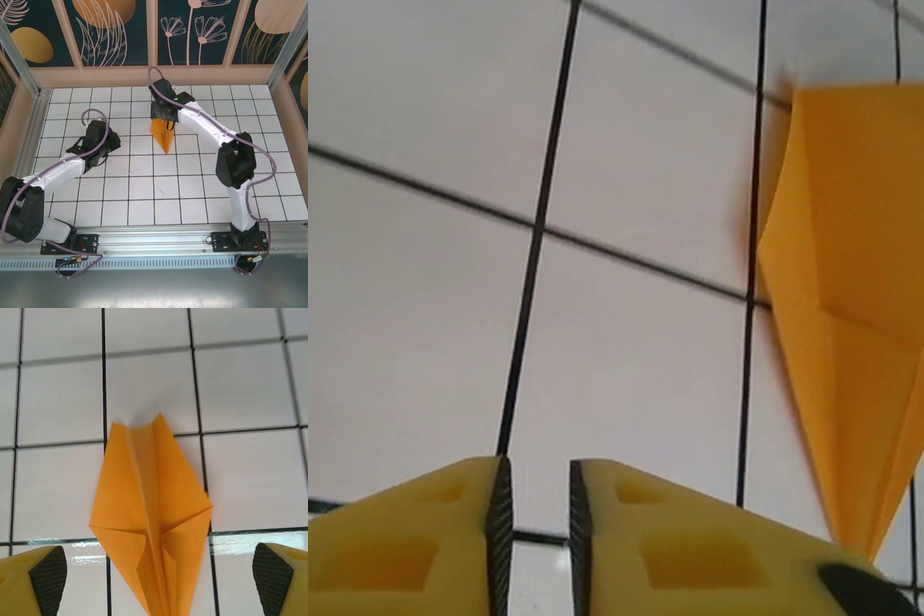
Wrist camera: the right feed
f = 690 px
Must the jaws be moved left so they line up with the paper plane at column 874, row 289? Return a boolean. false
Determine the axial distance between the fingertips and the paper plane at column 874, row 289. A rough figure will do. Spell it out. eighteen centimetres
